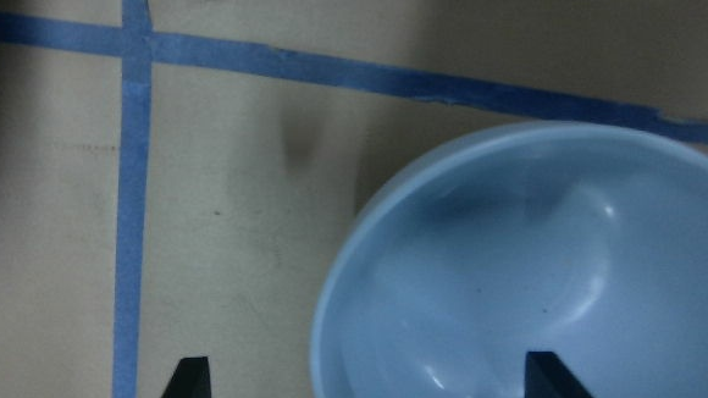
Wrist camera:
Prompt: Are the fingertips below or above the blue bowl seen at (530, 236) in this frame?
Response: below

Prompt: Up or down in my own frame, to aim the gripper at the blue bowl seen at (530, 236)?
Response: up

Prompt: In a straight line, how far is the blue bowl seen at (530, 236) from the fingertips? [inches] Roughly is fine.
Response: about 3 inches

